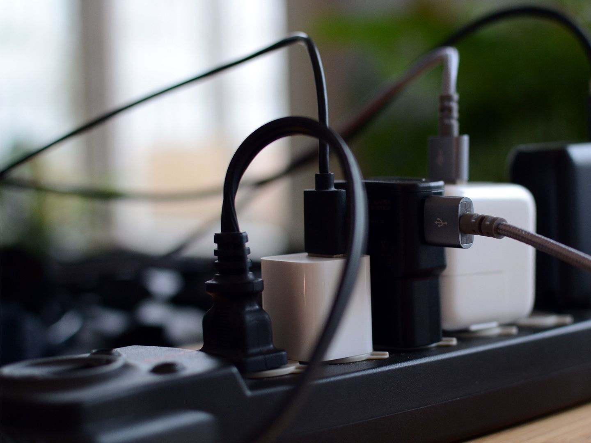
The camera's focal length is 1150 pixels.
Relative to the camera, the black plug at (238, 310) sits at a depth of 29.9 centimeters.
The white plastic housing at (489, 263) has a depth from the camera of 35.4 centimeters.
Depth-wise, of the black usb connector at (325, 218) and the spot at (116, 304), the nearer is the black usb connector at (325, 218).
Between the spot at (112, 297) and the black plastic housing at (404, 264), the lens is nearest to the black plastic housing at (404, 264).
Of the spot at (66, 337) and the spot at (375, 227), the camera is closer to the spot at (375, 227).
The spot at (375, 227) lies at a distance from the black usb connector at (325, 218) of about 1.8 centimeters.
